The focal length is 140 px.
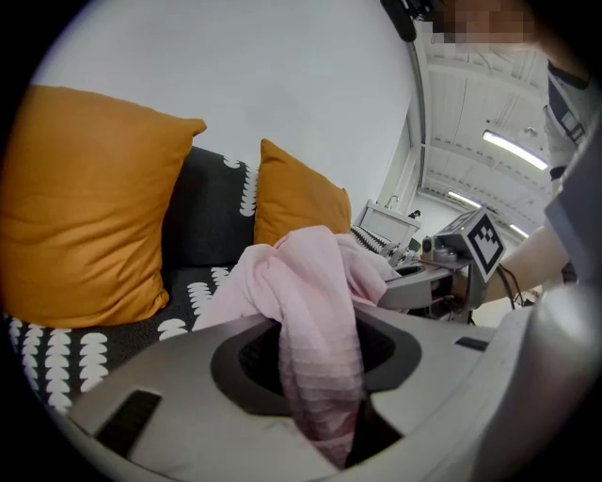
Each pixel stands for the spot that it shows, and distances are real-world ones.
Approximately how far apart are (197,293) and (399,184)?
325.7 centimetres

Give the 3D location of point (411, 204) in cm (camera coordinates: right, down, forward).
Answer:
(369.1, -115.1, 413.7)

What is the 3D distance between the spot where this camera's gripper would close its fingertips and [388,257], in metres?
0.739

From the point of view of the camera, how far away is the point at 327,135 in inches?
22.12

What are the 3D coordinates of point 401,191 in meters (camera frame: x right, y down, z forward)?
(1.923, -0.925, 2.422)

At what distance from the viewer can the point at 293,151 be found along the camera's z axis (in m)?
0.488

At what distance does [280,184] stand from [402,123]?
5.887 ft

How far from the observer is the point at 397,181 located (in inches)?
92.52

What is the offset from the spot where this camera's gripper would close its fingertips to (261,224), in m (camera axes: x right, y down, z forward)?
(-0.103, -0.084, 0.202)

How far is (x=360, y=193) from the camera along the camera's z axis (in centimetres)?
101.8

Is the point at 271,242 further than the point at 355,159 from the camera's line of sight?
No

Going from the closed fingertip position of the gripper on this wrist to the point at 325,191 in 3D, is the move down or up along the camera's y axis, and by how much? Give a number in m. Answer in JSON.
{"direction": "up", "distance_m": 0.181}

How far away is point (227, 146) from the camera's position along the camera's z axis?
1.092ft

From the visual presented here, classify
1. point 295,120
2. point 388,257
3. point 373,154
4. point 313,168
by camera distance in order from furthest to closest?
1. point 373,154
2. point 388,257
3. point 313,168
4. point 295,120

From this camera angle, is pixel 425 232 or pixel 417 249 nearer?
pixel 417 249

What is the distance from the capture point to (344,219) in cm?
48.5

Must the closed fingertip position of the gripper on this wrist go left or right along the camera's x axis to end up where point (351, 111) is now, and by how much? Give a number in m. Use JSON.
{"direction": "right", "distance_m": 0.244}

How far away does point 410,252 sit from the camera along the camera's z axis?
64.7 cm

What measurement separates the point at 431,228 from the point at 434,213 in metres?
0.511

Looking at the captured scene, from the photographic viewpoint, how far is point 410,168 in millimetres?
2284

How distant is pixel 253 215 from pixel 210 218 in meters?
0.115

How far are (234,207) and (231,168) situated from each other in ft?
0.317

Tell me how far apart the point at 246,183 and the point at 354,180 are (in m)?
0.756

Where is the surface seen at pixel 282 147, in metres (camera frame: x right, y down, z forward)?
(-0.076, -0.323, 0.451)

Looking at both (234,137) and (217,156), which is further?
(234,137)

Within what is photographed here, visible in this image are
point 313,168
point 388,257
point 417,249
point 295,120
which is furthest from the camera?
point 417,249

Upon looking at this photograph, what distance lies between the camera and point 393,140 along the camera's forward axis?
1.119 m
